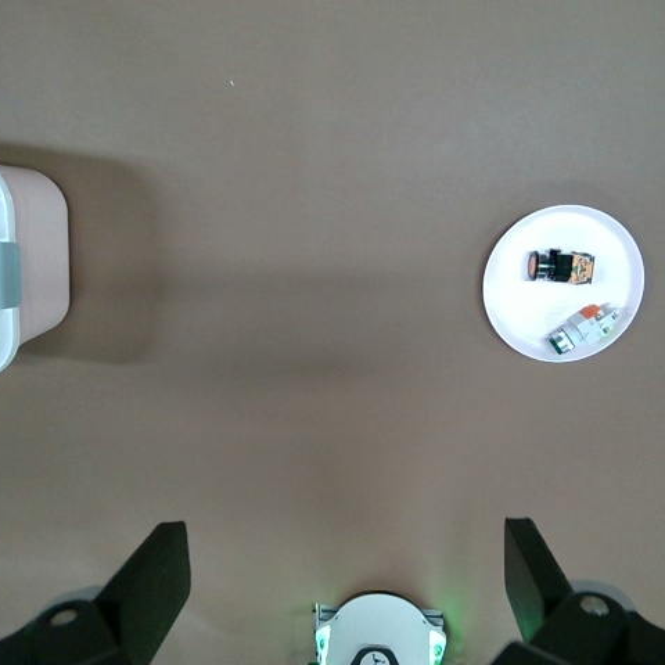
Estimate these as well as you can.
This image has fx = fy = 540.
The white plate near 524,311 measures 18.4 cm across.
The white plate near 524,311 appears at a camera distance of 64.3 cm.
